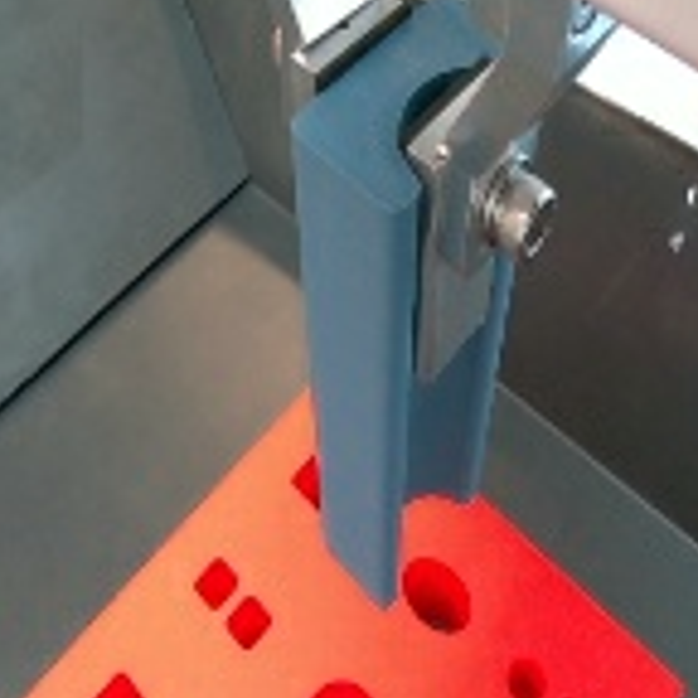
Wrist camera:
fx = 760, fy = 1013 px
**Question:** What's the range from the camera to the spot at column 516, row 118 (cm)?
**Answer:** around 11.1 cm

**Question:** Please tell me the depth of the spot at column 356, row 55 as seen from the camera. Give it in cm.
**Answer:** around 13.1 cm

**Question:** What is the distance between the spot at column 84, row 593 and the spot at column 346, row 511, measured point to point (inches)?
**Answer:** around 12.4 in

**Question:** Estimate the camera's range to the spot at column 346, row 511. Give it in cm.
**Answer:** around 17.5 cm

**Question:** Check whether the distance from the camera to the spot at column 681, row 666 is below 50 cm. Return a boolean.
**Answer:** true

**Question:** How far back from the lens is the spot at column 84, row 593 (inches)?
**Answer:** around 17.2 in

